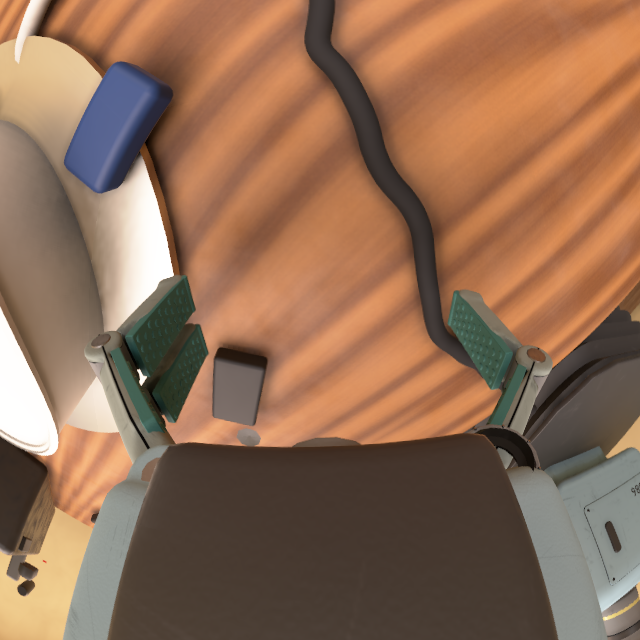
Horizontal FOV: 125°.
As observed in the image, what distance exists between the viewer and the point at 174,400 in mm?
106

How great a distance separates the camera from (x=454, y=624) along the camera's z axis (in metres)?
0.009

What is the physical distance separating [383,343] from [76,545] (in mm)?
2372

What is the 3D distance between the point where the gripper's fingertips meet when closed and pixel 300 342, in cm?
5.9

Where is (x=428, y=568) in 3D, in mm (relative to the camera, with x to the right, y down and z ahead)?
(7, 16, 13)

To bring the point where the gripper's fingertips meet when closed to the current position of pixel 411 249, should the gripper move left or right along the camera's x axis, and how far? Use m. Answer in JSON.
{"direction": "right", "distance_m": 0.048}

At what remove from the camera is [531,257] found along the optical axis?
153 millimetres

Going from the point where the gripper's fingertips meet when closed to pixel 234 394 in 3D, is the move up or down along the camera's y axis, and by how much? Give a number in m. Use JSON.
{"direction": "down", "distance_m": 0.056}

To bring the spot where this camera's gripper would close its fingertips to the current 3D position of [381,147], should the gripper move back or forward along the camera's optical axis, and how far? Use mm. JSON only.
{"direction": "back", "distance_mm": 18}

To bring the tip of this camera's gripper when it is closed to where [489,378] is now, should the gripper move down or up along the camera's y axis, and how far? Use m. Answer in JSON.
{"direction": "down", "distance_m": 0.026}

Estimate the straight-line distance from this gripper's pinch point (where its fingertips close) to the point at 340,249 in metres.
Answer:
0.04

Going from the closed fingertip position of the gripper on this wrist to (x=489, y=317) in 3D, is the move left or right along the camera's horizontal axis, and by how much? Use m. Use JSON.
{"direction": "right", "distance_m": 0.066}

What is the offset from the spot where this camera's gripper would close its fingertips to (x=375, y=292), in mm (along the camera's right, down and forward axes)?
(30, -12, 35)

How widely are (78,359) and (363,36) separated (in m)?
0.24

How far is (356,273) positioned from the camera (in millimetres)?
161

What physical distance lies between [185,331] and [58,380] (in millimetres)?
92

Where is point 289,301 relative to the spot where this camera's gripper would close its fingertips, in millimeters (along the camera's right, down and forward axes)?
(-20, -7, 38)

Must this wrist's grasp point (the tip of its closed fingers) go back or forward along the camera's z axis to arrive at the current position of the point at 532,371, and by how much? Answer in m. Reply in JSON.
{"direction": "back", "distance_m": 0.055}

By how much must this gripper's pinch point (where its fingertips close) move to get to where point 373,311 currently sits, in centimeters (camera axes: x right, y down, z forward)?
(3.0, -0.1, 4.2)

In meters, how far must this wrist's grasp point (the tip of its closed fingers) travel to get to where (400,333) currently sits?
0.07
